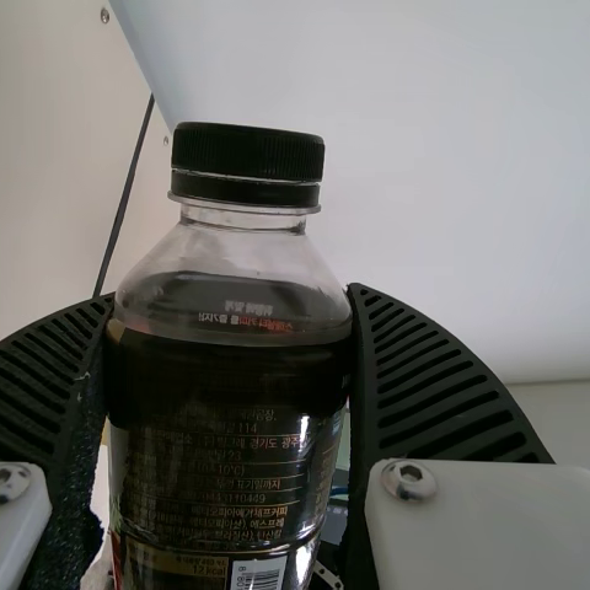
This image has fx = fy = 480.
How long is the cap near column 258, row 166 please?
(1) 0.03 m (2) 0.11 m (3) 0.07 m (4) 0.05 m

1

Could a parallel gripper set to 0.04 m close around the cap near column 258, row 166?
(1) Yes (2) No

1

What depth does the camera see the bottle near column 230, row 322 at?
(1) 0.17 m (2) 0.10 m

2

